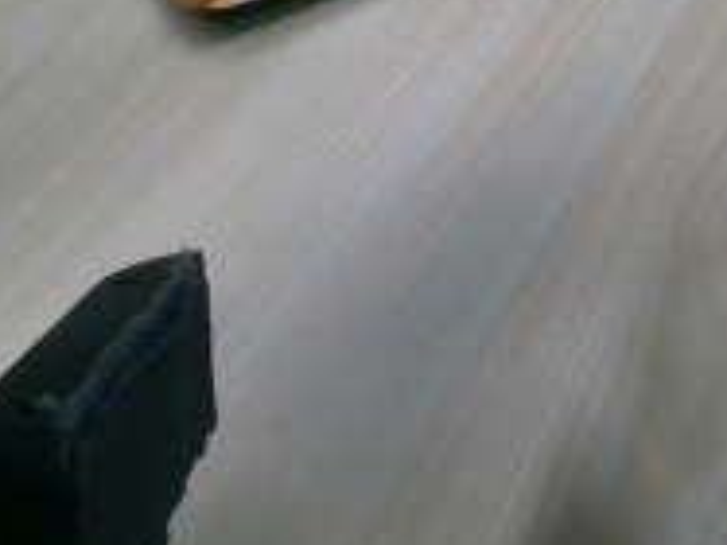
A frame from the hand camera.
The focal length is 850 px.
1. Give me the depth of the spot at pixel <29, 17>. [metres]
~0.200 m.
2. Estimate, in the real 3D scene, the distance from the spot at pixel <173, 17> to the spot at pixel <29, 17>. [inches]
~1.3 in.
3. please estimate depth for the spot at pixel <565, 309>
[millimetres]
~152 mm.
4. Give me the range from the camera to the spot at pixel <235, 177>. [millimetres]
~172 mm.
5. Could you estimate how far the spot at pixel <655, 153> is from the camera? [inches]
~6.6 in.
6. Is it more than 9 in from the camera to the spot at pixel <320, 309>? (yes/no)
No.
